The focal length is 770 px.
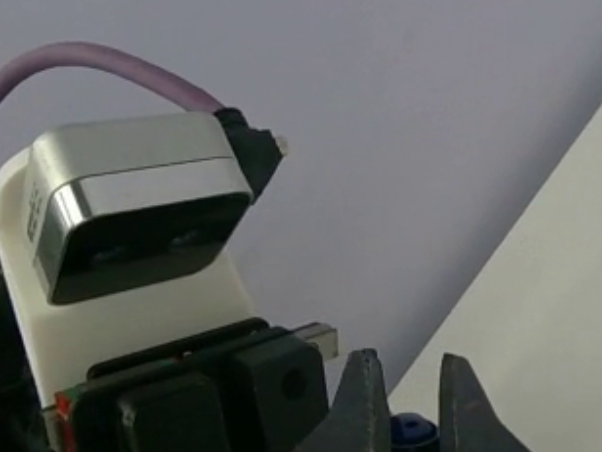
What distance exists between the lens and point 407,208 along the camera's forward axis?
72.7cm

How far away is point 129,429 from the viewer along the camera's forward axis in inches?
6.71

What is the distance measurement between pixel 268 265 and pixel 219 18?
213 millimetres

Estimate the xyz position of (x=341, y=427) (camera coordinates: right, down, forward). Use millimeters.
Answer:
(6, 28, 104)

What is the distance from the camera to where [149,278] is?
19.2 cm

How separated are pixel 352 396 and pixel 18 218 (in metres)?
0.099

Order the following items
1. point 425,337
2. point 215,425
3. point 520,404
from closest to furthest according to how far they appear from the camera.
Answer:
1. point 215,425
2. point 520,404
3. point 425,337

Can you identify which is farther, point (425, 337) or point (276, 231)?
point (425, 337)

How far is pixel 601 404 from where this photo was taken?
504 mm

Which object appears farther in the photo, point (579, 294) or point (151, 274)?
point (579, 294)

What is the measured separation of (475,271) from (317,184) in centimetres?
18.9

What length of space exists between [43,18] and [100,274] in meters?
0.488

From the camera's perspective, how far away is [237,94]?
2.179 ft

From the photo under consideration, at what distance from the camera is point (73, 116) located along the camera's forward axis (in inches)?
24.98

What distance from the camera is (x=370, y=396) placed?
11.7cm

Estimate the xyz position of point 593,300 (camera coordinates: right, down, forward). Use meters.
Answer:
(0.227, 0.057, 0.569)

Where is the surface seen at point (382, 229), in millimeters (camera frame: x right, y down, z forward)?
(77, 4, 723)

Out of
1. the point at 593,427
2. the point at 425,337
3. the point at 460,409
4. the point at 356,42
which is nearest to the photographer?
the point at 460,409

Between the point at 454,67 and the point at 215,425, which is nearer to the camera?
the point at 215,425

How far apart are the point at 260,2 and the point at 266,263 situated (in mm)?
221

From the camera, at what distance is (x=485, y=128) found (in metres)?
0.731

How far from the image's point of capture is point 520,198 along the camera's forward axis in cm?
75.6

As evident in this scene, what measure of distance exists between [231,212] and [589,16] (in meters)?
0.664
